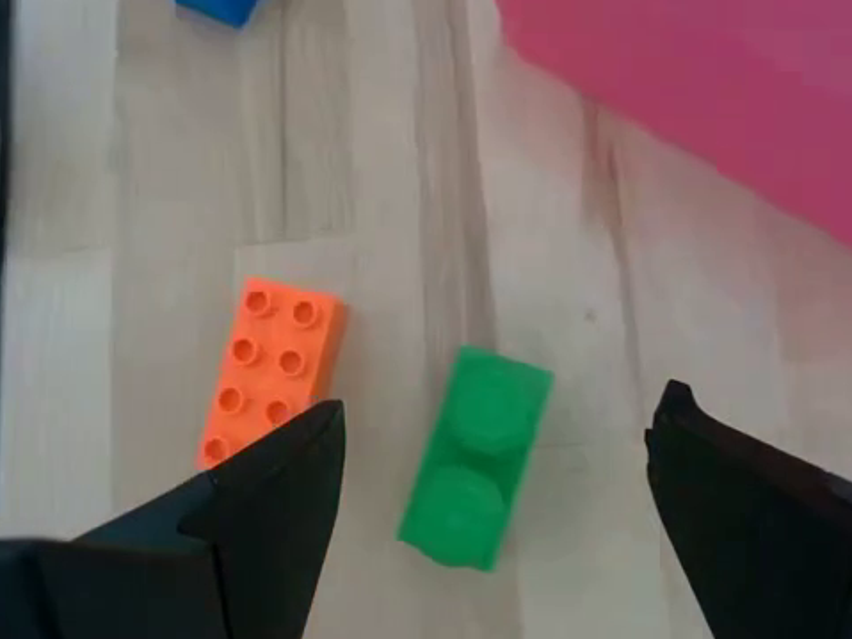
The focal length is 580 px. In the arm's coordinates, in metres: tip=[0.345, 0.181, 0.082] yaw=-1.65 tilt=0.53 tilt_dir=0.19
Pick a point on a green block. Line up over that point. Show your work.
Green block: at (475, 458)
Where the gripper would land: (501, 417)
Gap right in the picture ≈ -0.007 m
Gap up in the picture ≈ -0.012 m
Picture right, in the arm's axes = (cos(yaw), sin(yaw)) = (cos(-1.65), sin(-1.65)) = (-0.079, -0.997)
Picture up, in the arm's axes = (-sin(yaw), cos(yaw)) = (0.997, -0.079)
Move = gap right * picture right + gap up * picture up = -0.007 * (-0.079, -0.997) + (-0.012) * (0.997, -0.079) = (-0.011, 0.008) m
Goal = tip + move = (0.345, 0.181) + (-0.011, 0.008) = (0.334, 0.189) m
Distance to move = sqrt((-0.011)^2 + 0.008^2) = 0.014 m
Lined up already (within 0.02 m)? 0.014 < 0.02, so yes
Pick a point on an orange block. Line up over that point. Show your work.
Orange block: at (271, 372)
Where the gripper would land: (501, 417)
Gap right in the picture ≈ -0.073 m
Gap up in the picture ≈ 0.013 m
Picture right, in the arm's axes = (cos(yaw), sin(yaw)) = (cos(-1.65), sin(-1.65)) = (-0.079, -0.997)
Picture up, in the arm's axes = (-sin(yaw), cos(yaw)) = (0.997, -0.079)
Move = gap right * picture right + gap up * picture up = -0.073 * (-0.079, -0.997) + 0.013 * (0.997, -0.079) = (0.019, 0.072) m
Goal = tip + move = (0.345, 0.181) + (0.019, 0.072) = (0.364, 0.253) m
Distance to move = sqrt(0.019^2 + 0.072^2) = 0.074 m
Lined up already (within 0.02 m)? 0.074 >= 0.02, so no
